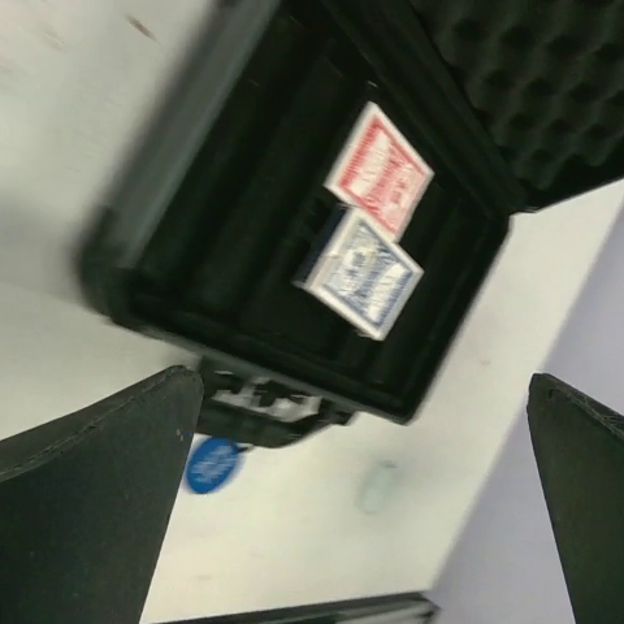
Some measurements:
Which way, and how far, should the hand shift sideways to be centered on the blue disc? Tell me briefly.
Approximately 11.8 cm left.
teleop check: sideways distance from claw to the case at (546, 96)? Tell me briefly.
Something like 12.5 cm right.
